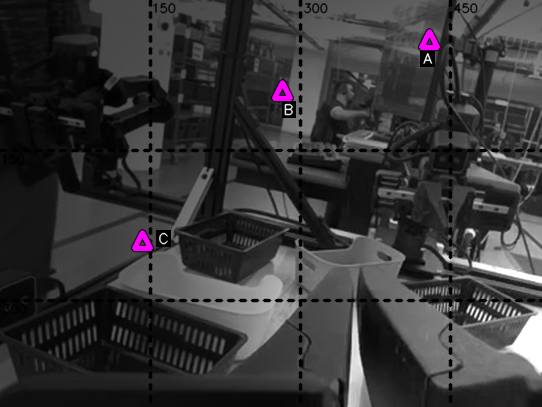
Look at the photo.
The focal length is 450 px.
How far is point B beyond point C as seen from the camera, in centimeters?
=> 202 centimeters
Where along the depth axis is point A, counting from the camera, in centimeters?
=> 102 centimeters
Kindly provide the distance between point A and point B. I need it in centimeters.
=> 437 centimeters
